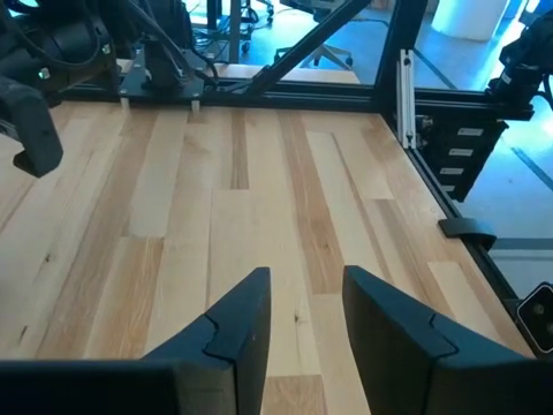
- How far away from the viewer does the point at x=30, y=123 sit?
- 8.1 inches
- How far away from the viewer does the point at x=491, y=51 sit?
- 148.3 inches
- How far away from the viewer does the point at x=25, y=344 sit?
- 10.9 inches
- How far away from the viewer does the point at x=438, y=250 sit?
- 15.5 inches
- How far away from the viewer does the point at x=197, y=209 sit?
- 16.1 inches
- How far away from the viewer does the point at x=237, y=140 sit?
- 20.7 inches
